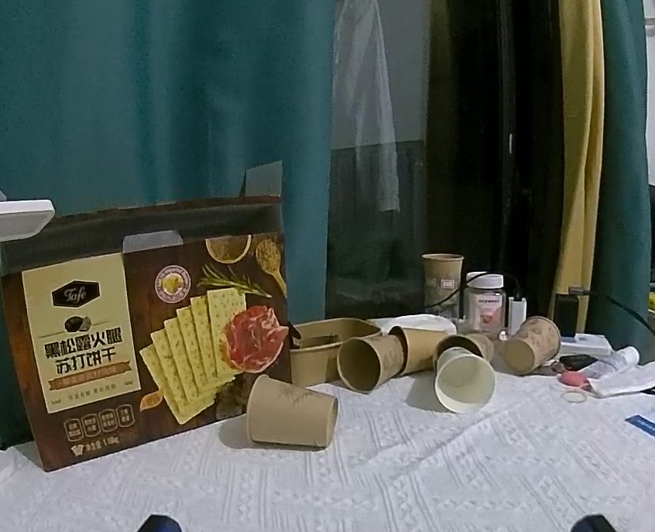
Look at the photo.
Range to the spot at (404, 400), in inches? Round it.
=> 23
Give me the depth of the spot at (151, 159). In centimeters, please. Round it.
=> 61
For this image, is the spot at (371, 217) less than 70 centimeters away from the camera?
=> no
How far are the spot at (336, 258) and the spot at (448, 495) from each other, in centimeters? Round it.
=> 117
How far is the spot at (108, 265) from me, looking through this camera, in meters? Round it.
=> 0.46
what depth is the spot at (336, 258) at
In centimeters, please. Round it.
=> 152
